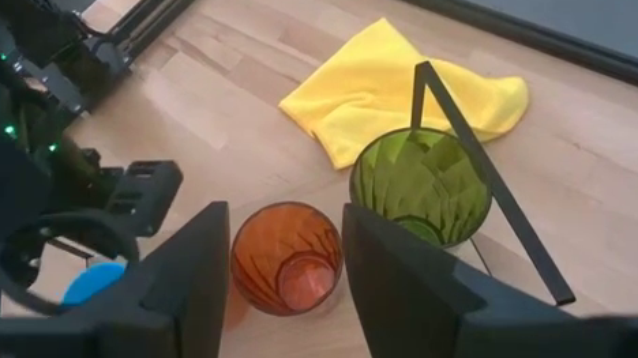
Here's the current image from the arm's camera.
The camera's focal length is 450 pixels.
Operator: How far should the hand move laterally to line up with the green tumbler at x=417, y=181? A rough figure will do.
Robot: 0.12 m to the right.
